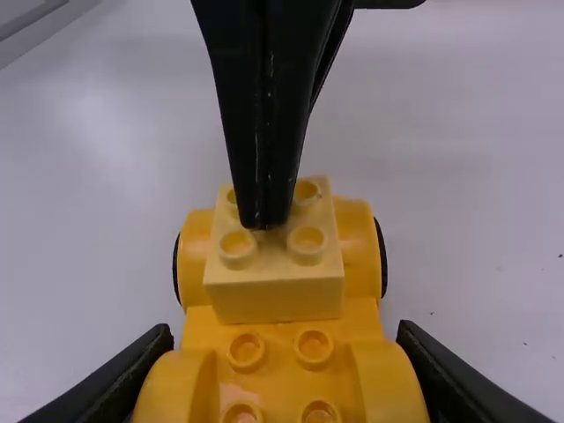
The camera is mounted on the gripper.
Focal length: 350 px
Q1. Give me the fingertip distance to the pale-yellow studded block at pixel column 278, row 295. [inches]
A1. 0.7

